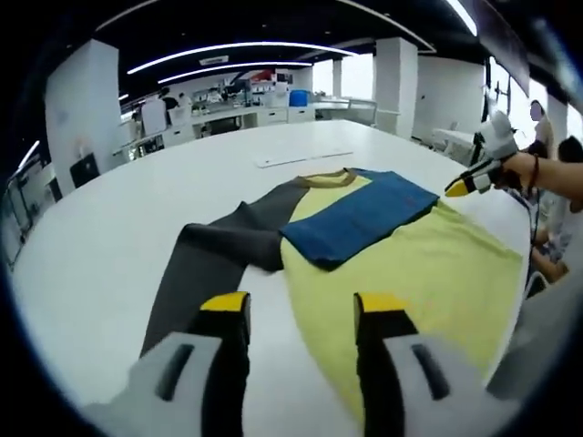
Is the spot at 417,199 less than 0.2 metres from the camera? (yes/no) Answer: No
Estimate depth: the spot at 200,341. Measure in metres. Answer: 0.059 metres
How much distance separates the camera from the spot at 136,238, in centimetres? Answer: 24.8 centimetres
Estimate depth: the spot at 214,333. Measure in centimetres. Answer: 6.7 centimetres
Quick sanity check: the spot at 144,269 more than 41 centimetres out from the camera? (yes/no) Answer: No
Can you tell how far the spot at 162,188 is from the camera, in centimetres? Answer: 39.7 centimetres
